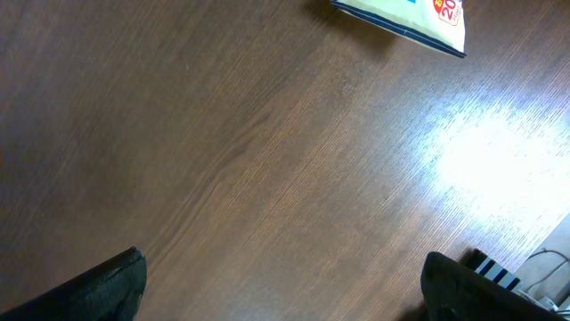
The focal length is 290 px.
### What's the distance to the surface at (397, 88) from the camera position?
349 mm

### Tell me how far into the scene the surface at (504, 53) sits, measured from the camera.
339 mm

### how far is the surface at (206, 198) from the surface at (248, 35) in real life
209 mm

### How far back from the lens is the surface at (206, 198)?
372 mm

### Estimate the distance between the camera and the surface at (257, 67).
349 mm

